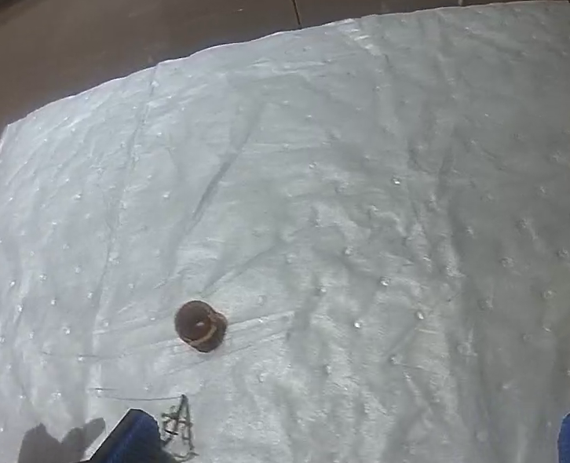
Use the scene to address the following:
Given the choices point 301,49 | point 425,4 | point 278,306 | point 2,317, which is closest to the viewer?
point 278,306

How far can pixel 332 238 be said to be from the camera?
0.906 feet

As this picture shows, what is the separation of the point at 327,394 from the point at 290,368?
2.4cm

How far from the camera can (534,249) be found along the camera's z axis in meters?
0.240

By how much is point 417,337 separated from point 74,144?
0.338m

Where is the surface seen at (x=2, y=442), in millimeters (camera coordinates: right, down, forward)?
(-194, 132, 260)

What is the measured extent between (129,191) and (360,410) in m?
0.228

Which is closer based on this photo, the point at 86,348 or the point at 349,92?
the point at 86,348

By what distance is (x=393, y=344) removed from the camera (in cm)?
23.3

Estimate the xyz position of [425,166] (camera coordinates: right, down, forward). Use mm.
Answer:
(85, -41, 289)

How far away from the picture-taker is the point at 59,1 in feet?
1.477

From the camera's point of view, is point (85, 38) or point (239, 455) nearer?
point (239, 455)

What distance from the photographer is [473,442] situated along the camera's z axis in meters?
0.196

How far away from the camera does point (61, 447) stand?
9.76 inches

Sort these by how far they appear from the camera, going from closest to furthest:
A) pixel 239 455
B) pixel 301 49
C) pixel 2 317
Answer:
pixel 239 455, pixel 2 317, pixel 301 49

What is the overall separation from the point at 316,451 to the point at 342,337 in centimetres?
6.0

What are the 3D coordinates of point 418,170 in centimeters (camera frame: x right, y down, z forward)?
(8.1, -3.8, 28.9)

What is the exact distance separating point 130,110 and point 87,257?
149 mm

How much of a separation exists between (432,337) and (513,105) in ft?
0.590

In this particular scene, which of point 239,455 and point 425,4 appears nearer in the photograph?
point 239,455

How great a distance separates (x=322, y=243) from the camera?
0.907 feet

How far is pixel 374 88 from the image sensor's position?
341 mm

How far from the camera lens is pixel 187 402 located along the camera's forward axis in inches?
9.62
